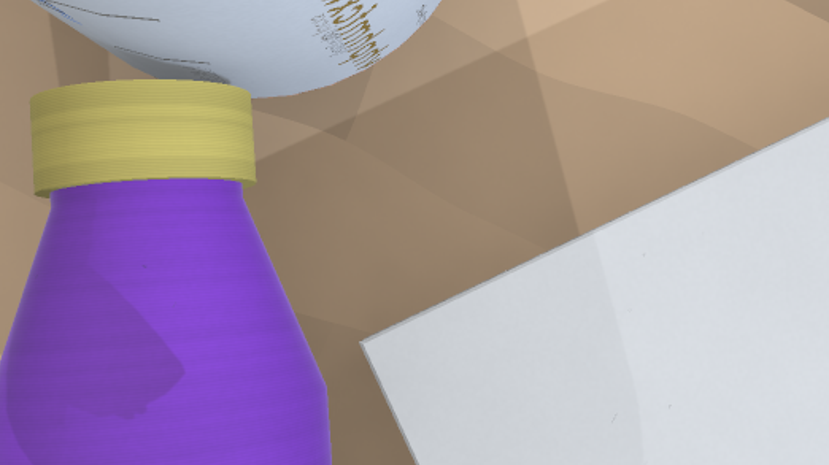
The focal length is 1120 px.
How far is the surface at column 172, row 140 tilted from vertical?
about 62 degrees
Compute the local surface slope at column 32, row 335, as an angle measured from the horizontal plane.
about 42 degrees
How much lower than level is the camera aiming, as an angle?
about 87 degrees
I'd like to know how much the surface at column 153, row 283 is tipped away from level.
about 24 degrees
